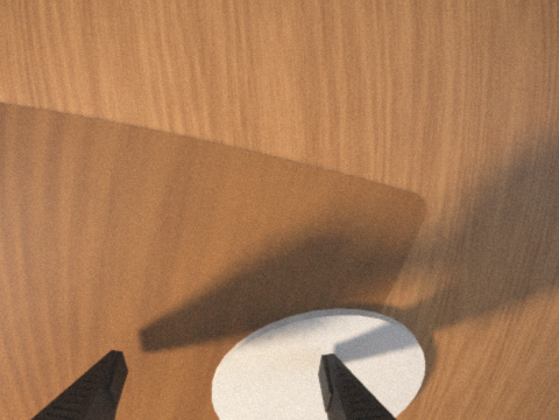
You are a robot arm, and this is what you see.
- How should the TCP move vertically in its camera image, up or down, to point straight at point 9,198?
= up
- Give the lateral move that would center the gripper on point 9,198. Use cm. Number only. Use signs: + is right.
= -7.6
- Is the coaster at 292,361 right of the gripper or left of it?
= right
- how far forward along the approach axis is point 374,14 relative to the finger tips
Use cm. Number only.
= 0.9
